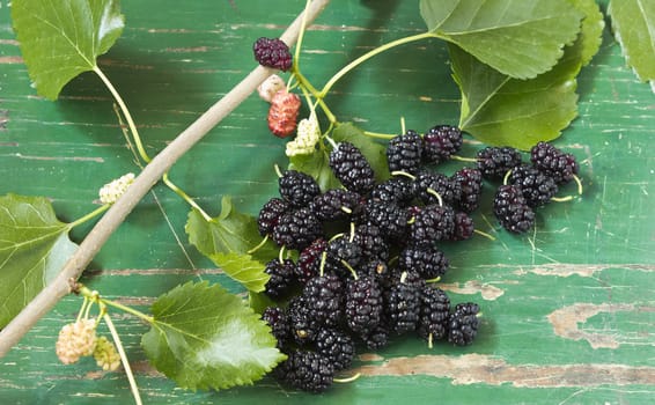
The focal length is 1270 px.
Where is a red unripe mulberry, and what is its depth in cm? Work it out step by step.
Pixel: (284, 113)
Edges: (280, 137), (286, 90)
Size in pixels = √((286 − 280)² + (137 − 90)²) = 47 px
True size ≈ 2.0 cm
Depth = focal length × true size ÷ size in pixels = 1270 × 2.0 ÷ 47 = 54.0 cm
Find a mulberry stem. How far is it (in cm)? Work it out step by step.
Pixel: (368, 57)
Edges: (318, 94), (431, 32)
Size in pixels = √((431 − 318)² + (94 − 32)²) = 129 px
True size ≈ 5.4 cm
Depth = focal length × true size ÷ size in pixels = 1270 × 5.4 ÷ 129 = 53.2 cm
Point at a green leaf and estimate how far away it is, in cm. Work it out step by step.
Pixel: (208, 339)
Edges: (153, 322), (284, 359)
Size in pixels = √((284 − 153)² + (359 − 322)²) = 136 px
True size ≈ 5.3 cm
Depth = focal length × true size ÷ size in pixels = 1270 × 5.3 ÷ 136 = 49.5 cm
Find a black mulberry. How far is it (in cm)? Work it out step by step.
Pixel: (363, 304)
Edges: (362, 333), (365, 275)
Size in pixels = √((365 − 362)² + (333 − 275)²) = 58 px
True size ≈ 2.3 cm
Depth = focal length × true size ÷ size in pixels = 1270 × 2.3 ÷ 58 = 50.4 cm
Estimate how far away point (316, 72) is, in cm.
57.9
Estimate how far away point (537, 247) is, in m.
0.544
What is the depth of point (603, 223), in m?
0.550
